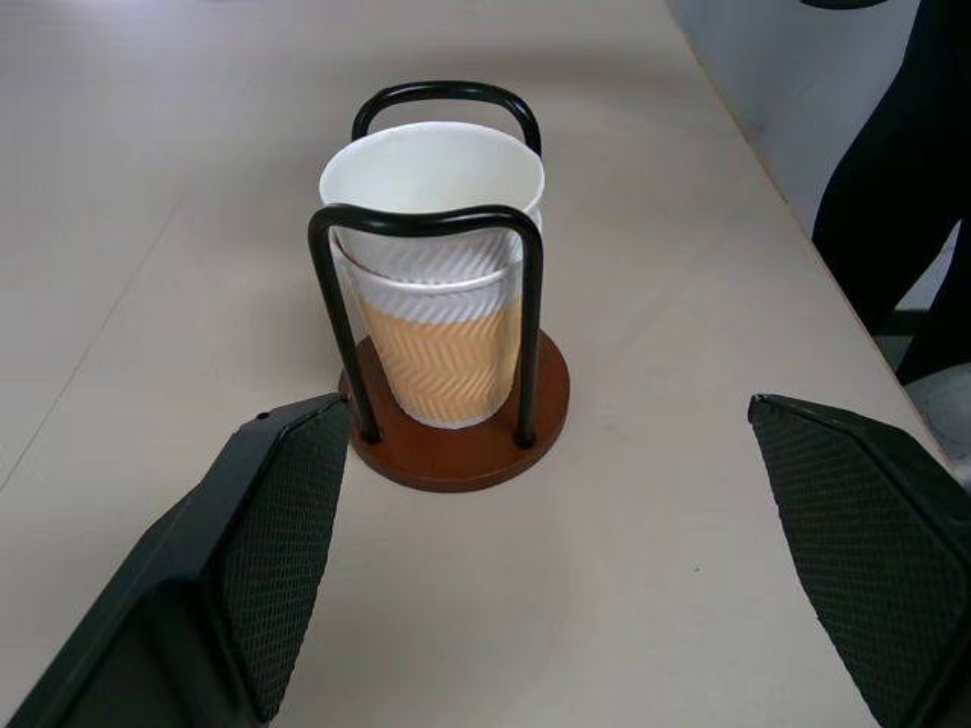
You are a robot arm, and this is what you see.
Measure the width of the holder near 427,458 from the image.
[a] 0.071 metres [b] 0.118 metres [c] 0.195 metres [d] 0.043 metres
a
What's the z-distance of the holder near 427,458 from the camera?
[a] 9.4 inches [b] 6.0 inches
a
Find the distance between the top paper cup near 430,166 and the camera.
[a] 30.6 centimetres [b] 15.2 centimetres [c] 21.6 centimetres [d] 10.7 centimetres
c
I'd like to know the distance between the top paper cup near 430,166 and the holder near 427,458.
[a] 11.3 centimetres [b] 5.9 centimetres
a
